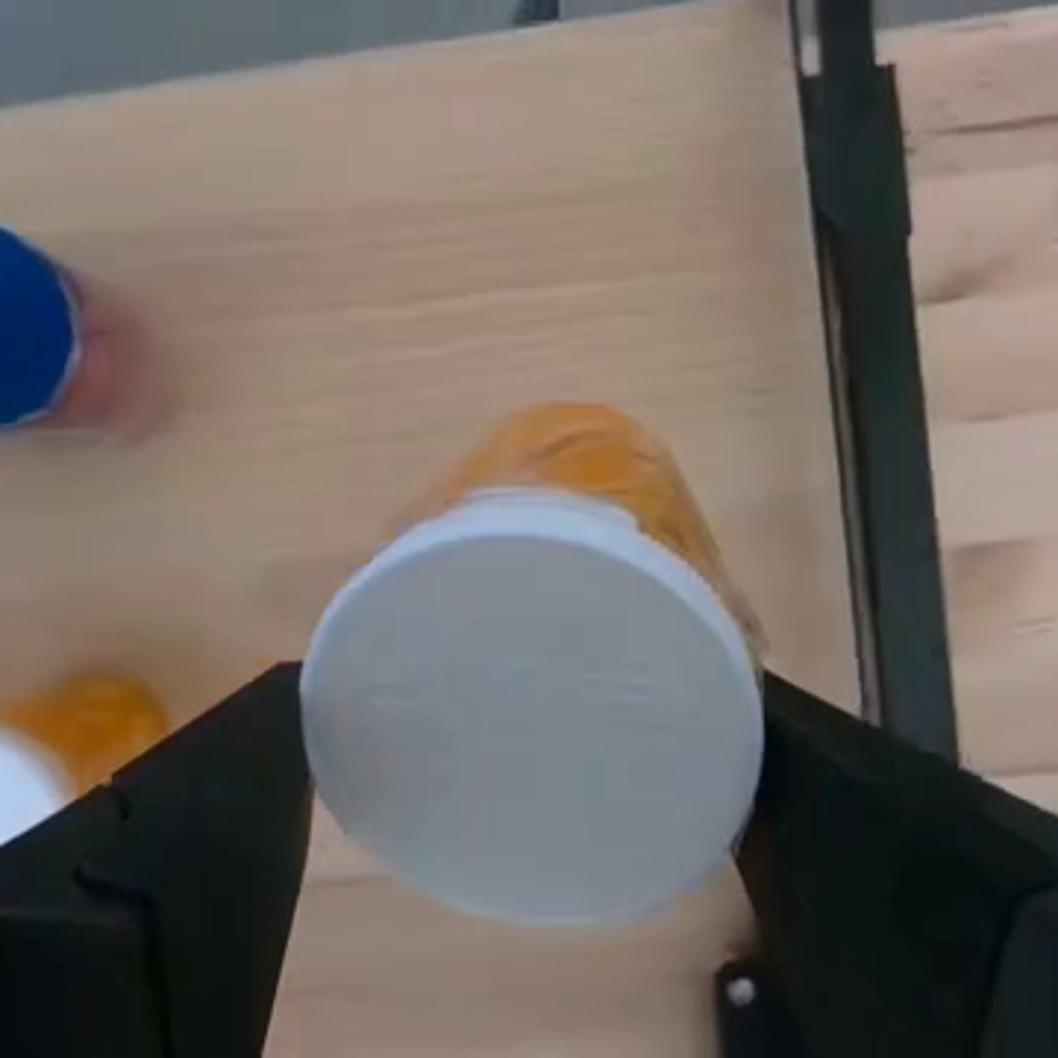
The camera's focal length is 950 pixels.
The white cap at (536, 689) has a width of 4.1 cm.
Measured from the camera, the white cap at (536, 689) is 8.5 cm away.
